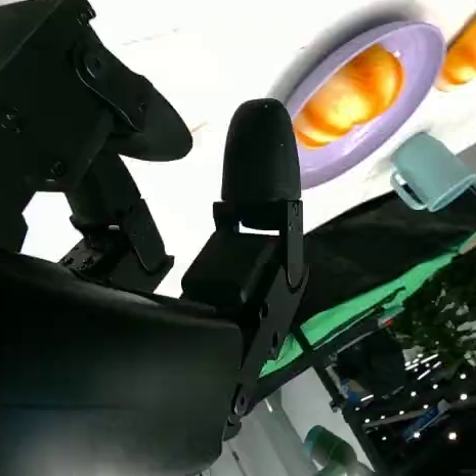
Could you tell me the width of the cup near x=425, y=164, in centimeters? 10.9 cm
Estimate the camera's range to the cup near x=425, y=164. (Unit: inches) 21.8 in
